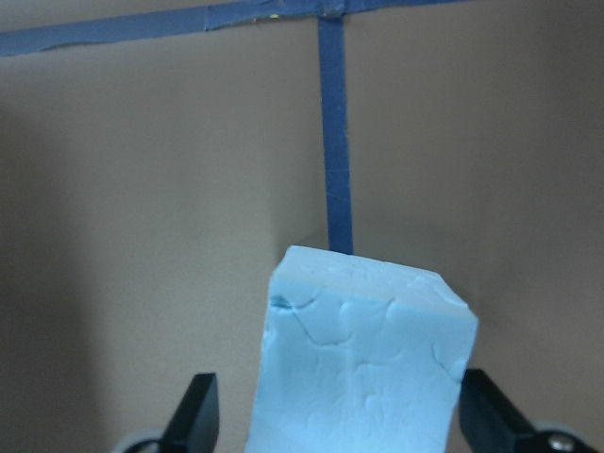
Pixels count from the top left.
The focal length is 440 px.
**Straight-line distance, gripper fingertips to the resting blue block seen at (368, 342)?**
48 millimeters

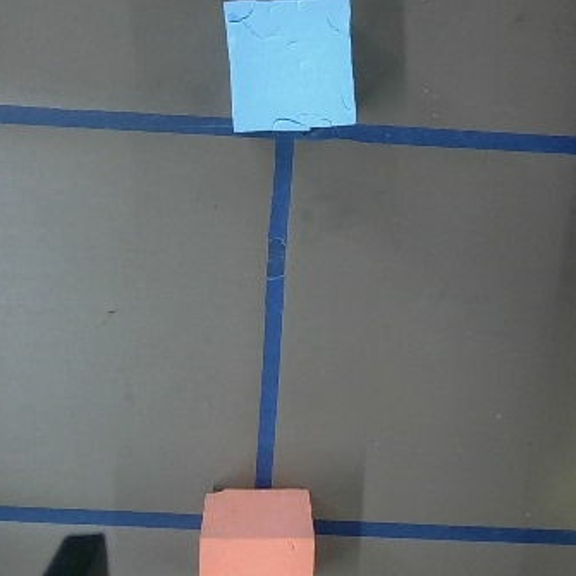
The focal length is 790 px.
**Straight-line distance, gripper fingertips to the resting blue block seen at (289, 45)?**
270 millimeters

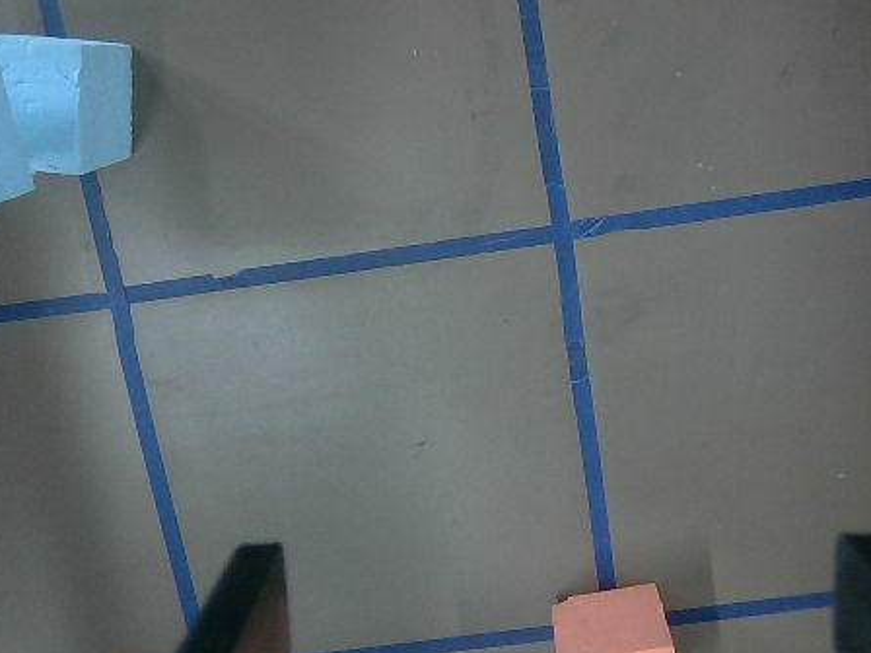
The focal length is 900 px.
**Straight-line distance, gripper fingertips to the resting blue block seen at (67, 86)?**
345 millimeters

